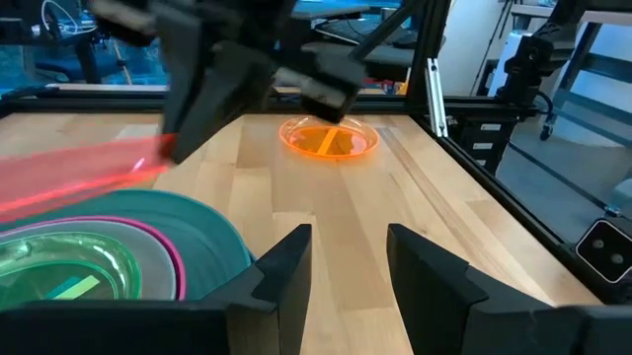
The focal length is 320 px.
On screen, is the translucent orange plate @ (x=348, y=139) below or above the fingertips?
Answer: above
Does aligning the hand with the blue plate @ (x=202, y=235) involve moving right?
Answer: no
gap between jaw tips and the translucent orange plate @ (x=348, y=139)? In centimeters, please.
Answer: 42.9
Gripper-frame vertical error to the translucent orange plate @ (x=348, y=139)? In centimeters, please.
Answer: down: 6.1
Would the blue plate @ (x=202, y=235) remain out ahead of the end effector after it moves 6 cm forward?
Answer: yes
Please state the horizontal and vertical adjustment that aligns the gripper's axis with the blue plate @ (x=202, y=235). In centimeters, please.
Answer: left: 11.2, then down: 8.5
